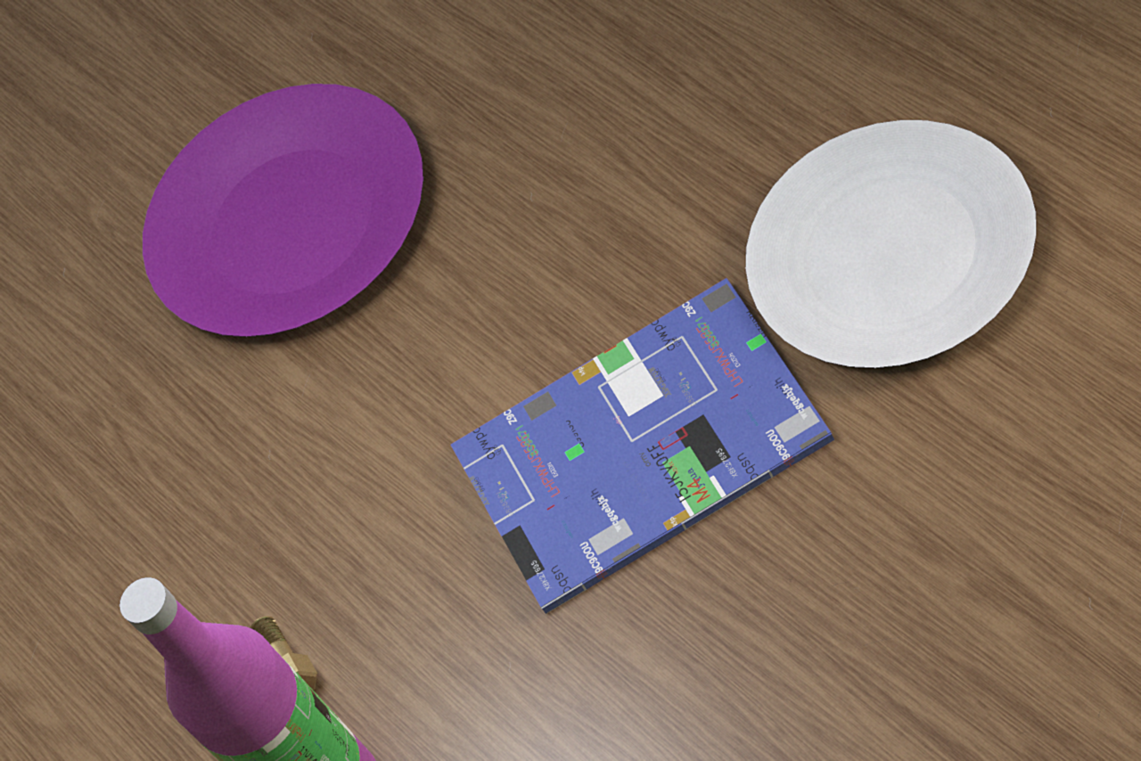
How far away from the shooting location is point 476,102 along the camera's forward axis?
215.2 cm

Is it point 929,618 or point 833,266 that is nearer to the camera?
point 929,618

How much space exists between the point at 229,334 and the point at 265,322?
0.03 metres

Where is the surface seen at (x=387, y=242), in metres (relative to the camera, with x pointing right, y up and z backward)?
(-0.142, 0.107, -2.083)

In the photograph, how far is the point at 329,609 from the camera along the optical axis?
1.95 m

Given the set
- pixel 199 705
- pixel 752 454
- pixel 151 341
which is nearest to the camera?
pixel 199 705

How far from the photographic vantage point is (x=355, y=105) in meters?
2.16

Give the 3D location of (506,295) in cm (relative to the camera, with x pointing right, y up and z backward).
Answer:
(-4.9, 6.5, -204.3)

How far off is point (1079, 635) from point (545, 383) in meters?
0.45

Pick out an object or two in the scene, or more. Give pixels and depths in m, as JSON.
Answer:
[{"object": "bottle", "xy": [235, 687], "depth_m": 1.686}, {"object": "plate", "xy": [282, 209], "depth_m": 2.152}]

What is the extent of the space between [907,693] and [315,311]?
574mm

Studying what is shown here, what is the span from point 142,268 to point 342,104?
210 mm

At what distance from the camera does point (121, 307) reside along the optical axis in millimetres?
2157

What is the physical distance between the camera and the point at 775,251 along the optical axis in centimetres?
197.1

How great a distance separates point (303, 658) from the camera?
6.257 feet

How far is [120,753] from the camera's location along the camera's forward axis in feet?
6.36

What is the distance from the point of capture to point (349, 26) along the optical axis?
88.12 inches

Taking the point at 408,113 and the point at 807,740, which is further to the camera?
the point at 408,113
